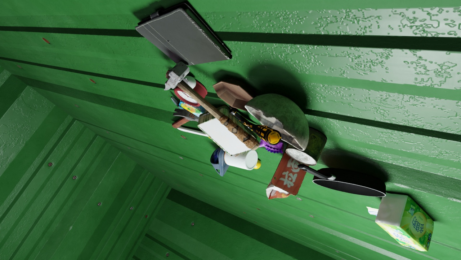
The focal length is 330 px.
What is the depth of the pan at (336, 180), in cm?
92.5
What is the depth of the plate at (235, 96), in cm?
88.3
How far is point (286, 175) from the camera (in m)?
1.007
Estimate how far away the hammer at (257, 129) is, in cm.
88.0
